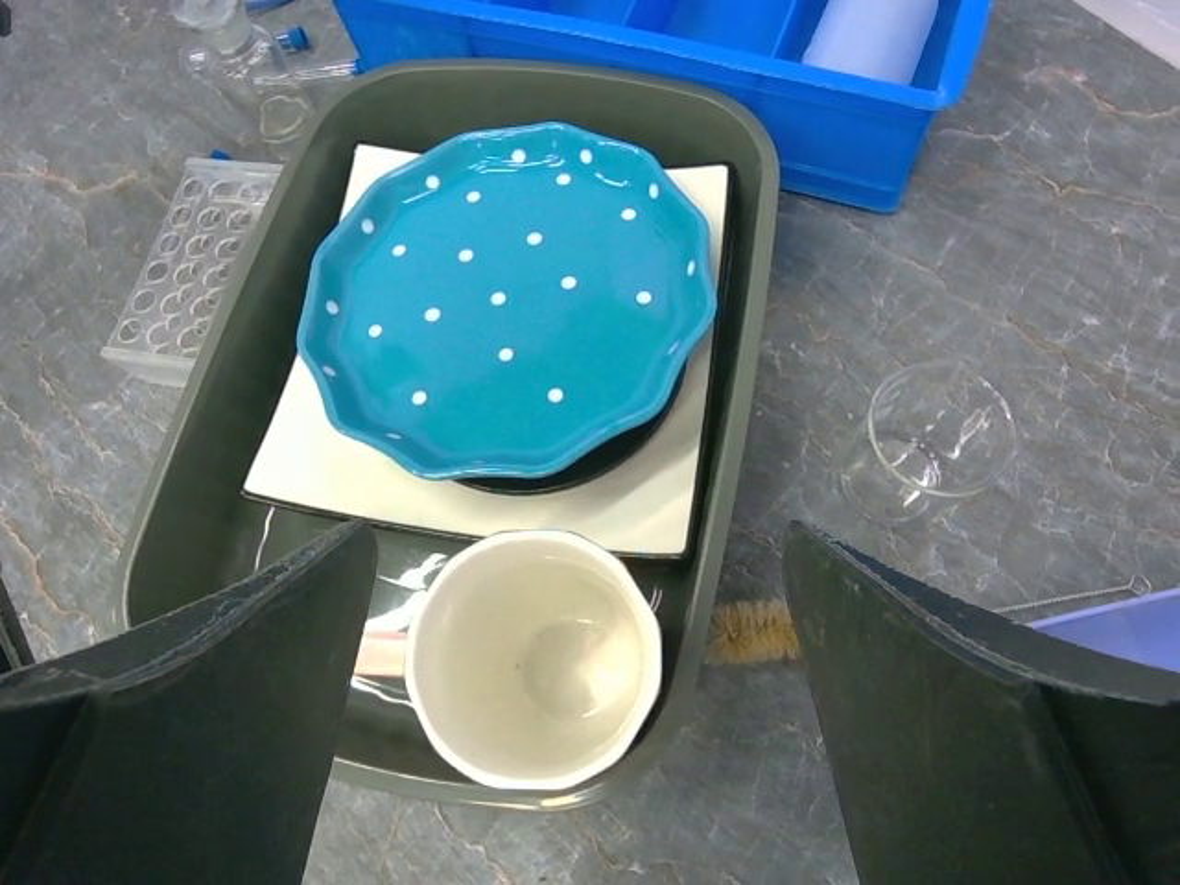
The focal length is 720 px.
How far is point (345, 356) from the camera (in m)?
0.345
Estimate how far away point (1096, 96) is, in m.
0.413
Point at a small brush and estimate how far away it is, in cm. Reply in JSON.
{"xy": [751, 631], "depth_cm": 31.4}
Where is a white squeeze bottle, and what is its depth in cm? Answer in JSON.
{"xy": [871, 37], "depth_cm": 37.4}
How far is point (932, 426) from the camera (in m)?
0.358
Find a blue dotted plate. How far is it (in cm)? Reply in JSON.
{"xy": [509, 305], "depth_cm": 34.6}
